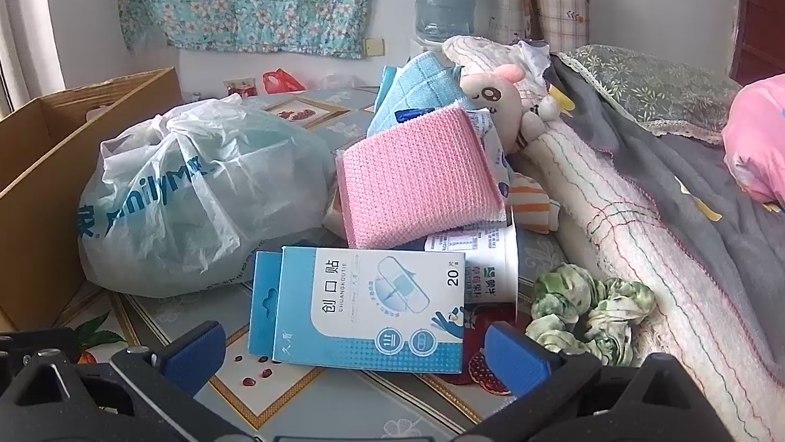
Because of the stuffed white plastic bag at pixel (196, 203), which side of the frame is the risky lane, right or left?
left

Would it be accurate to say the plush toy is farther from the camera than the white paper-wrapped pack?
yes

